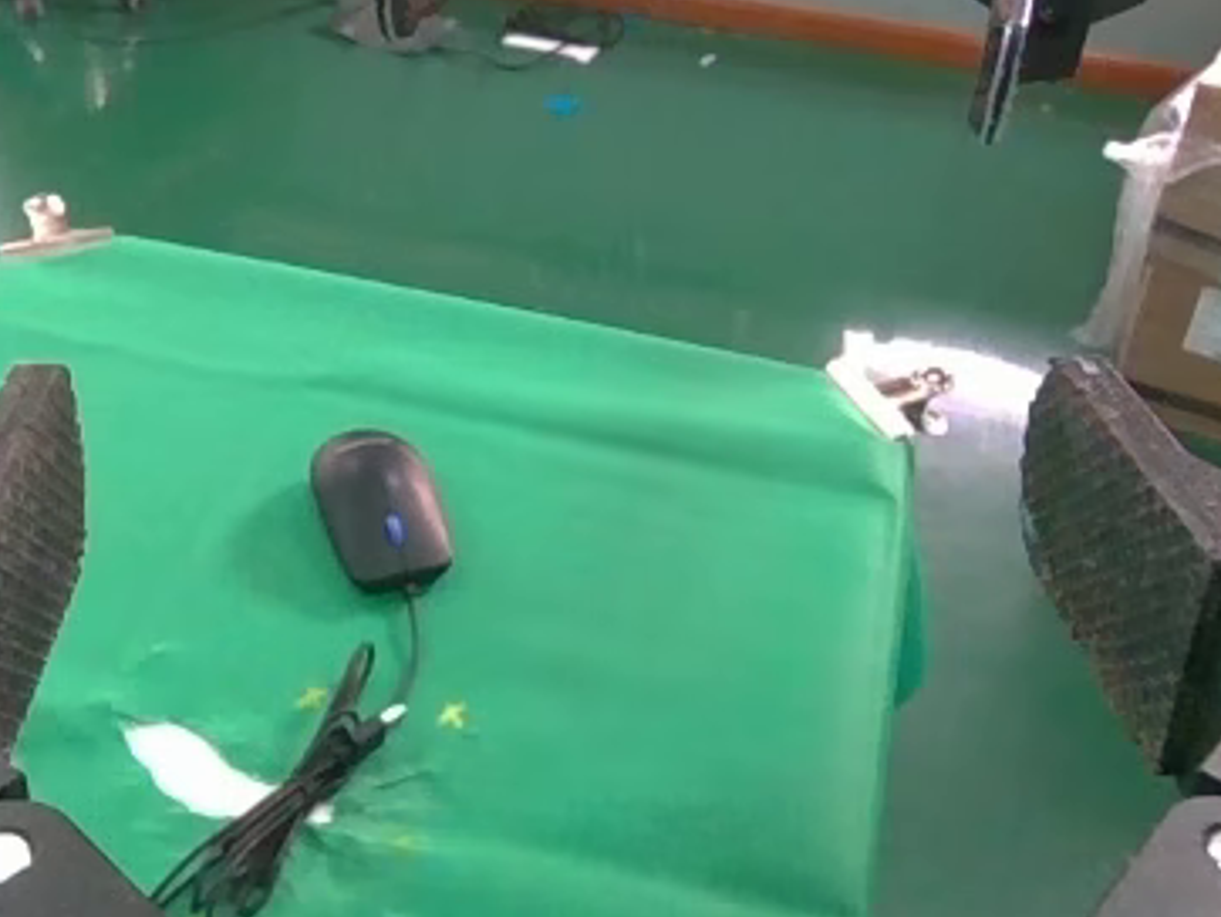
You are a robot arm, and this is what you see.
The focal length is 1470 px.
The small black oval mouse: how long? Use a full sentence.
The object referred to as the small black oval mouse is roughly 9.0 centimetres long.
Compared to 2 centimetres, is the small black oval mouse wider?
Yes.
Give me the range from the camera to the small black oval mouse. Use a full sentence.
From the viewpoint of this photo, the small black oval mouse is 72.5 centimetres away.
